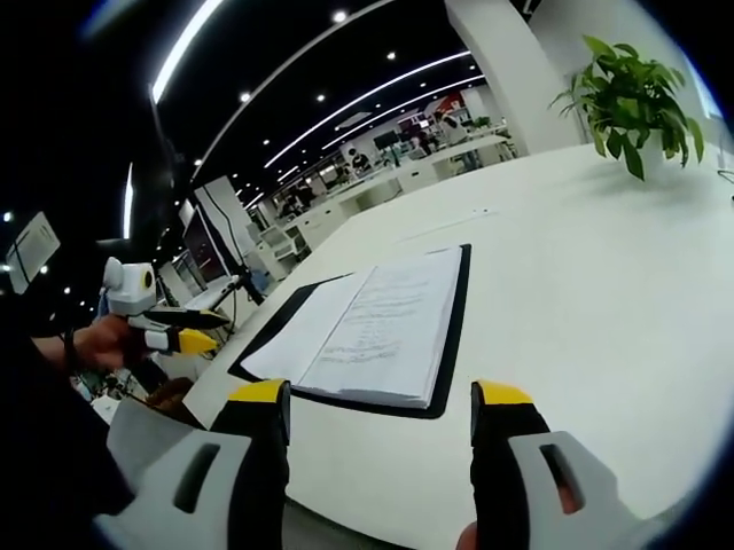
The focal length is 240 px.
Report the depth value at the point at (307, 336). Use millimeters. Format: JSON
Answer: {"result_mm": 406}
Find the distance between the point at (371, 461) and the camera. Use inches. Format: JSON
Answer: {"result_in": 6.8}
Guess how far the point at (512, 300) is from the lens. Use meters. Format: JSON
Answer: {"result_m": 0.258}
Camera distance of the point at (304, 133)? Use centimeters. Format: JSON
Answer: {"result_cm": 462.1}
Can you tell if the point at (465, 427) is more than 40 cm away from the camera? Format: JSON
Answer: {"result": false}
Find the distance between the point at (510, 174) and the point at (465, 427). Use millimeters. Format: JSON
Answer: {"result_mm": 811}
